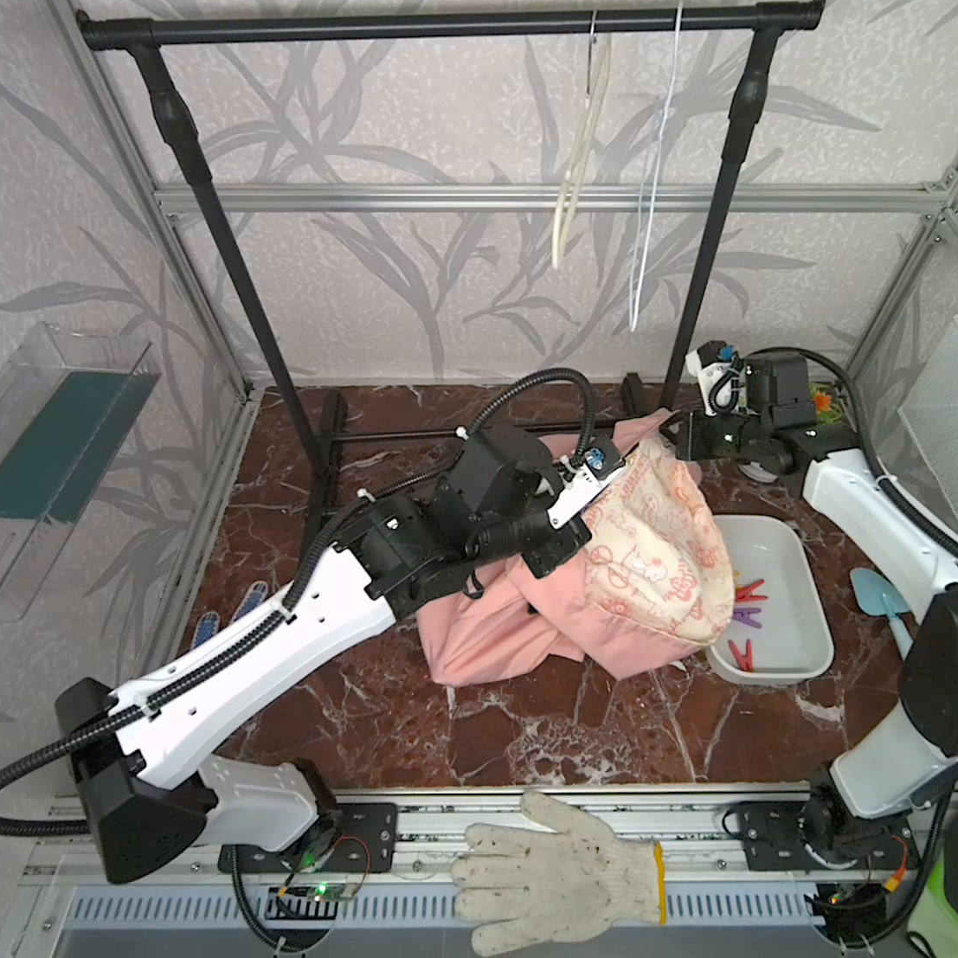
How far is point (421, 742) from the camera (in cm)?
82.4
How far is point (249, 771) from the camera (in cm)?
56.6
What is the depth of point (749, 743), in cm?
82.5
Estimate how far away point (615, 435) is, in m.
0.851
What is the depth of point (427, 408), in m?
1.199
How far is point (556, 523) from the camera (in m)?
0.588
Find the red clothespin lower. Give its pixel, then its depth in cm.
(742, 659), 87.9 cm
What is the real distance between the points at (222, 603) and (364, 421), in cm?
39.4
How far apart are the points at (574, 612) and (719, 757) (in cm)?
31.7
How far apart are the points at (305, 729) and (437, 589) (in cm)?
50.8
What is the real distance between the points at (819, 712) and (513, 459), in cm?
63.9
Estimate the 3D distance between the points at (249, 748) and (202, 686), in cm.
49.2
